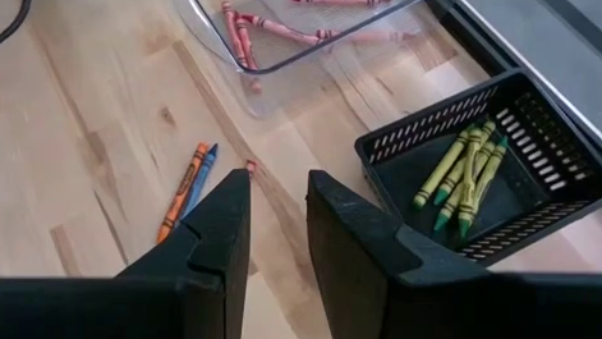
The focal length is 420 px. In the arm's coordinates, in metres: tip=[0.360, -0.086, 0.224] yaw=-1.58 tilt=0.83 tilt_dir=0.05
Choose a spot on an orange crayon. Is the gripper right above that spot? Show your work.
Orange crayon: at (193, 165)
Spot straight below the gripper: (280, 284)
Error right in the picture ≈ -0.070 m
Error up in the picture ≈ 0.092 m
Picture right, in the arm's axes = (cos(yaw), sin(yaw)) = (cos(-1.58), sin(-1.58)) = (-0.009, -1.000)
Picture up, in the arm's axes = (-sin(yaw), cos(yaw)) = (1.000, -0.009)
Move = error right × picture right + error up × picture up = -0.070 × (-0.009, -1.000) + 0.092 × (1.000, -0.009) = (0.093, 0.069) m
Goal = tip + move = (0.360, -0.086) + (0.093, 0.069) = (0.453, -0.017) m
Distance to move = √(0.093² + 0.069²) = 0.116 m
Lined up (within 0.02 m)? 0.116 ≥ 0.02, so no
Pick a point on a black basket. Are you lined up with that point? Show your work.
Black basket: at (551, 184)
Spot straight below the gripper: (280, 284)
Error right in the picture ≈ 0.216 m
Error up in the picture ≈ 0.071 m
Picture right, in the arm's axes = (cos(yaw), sin(yaw)) = (cos(-1.58), sin(-1.58)) = (-0.009, -1.000)
Picture up, in the arm's axes = (-sin(yaw), cos(yaw)) = (1.000, -0.009)
Move = error right × picture right + error up × picture up = 0.216 × (-0.009, -1.000) + 0.071 × (1.000, -0.009) = (0.069, -0.217) m
Goal = tip + move = (0.360, -0.086) + (0.069, -0.217) = (0.429, -0.303) m
Distance to move = √(0.069² + (-0.217)²) = 0.228 m
Lined up (within 0.02 m)? 0.228 ≥ 0.02, so no
